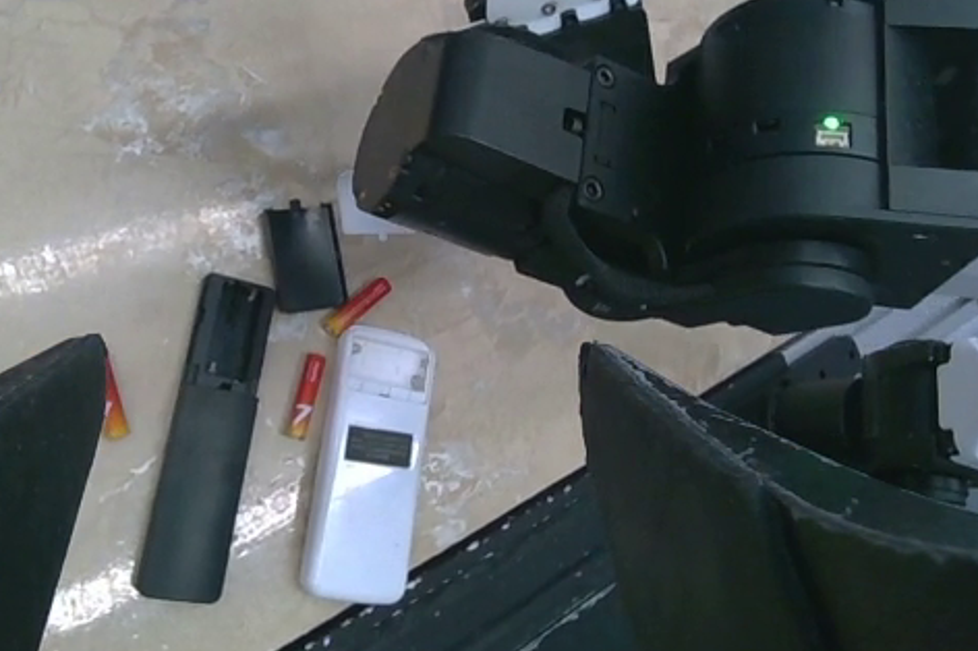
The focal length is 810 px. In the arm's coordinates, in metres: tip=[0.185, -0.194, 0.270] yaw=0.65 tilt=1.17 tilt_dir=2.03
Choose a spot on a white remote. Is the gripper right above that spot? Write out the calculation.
White remote: pixel (367, 475)
Spot straight below the gripper: (123, 421)
Error right in the picture ≈ 0.117 m
Error up in the picture ≈ -0.024 m
Picture right, in the arm's axes = (cos(yaw), sin(yaw)) = (cos(0.65), sin(0.65)) = (0.796, 0.605)
Picture up, in the arm's axes = (-sin(yaw), cos(yaw)) = (-0.605, 0.796)
Move = error right × picture right + error up × picture up = 0.117 × (0.796, 0.605) + (-0.024) × (-0.605, 0.796) = (0.108, 0.052) m
Goal = tip + move = (0.185, -0.194) + (0.108, 0.052) = (0.293, -0.142) m
Distance to move = √(0.108² + 0.052²) = 0.120 m
Lined up (within 0.02 m)? 0.120 ≥ 0.02, so no
